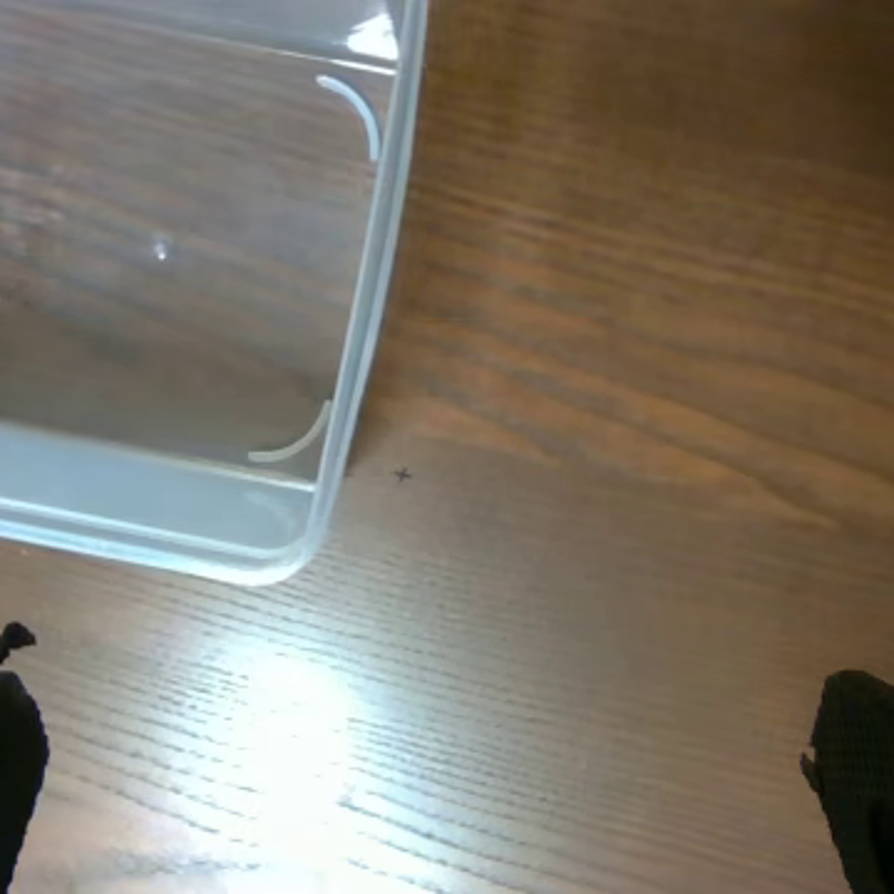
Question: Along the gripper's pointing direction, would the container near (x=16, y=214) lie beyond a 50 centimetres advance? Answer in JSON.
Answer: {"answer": false}

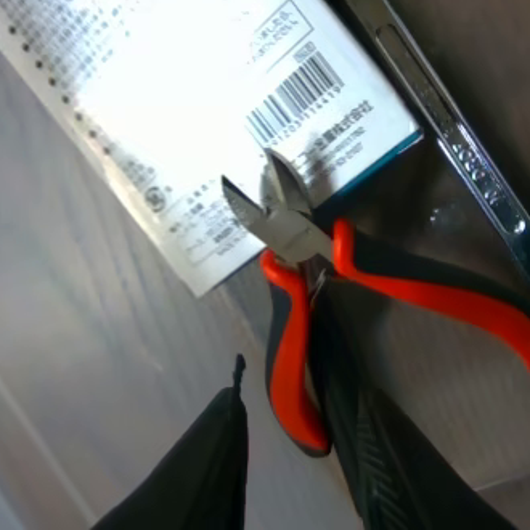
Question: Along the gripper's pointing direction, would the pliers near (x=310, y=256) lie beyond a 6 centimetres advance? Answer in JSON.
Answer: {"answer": false}

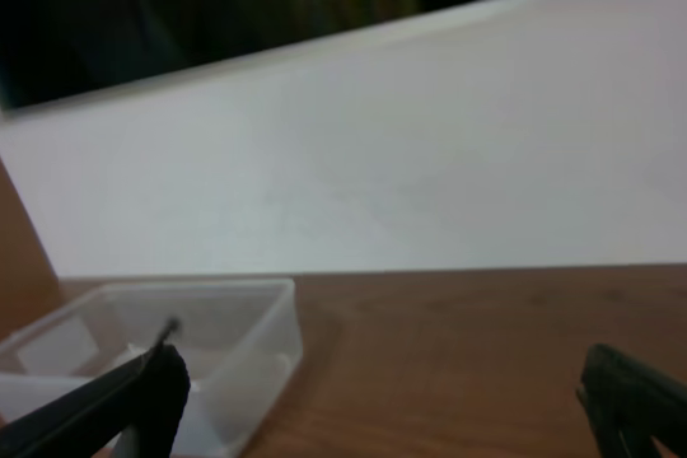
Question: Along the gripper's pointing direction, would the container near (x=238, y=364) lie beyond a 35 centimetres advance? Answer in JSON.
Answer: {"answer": false}

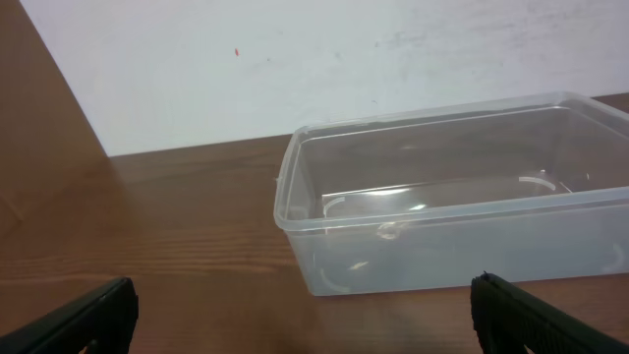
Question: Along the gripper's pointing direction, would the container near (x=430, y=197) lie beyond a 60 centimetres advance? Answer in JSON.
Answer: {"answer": false}

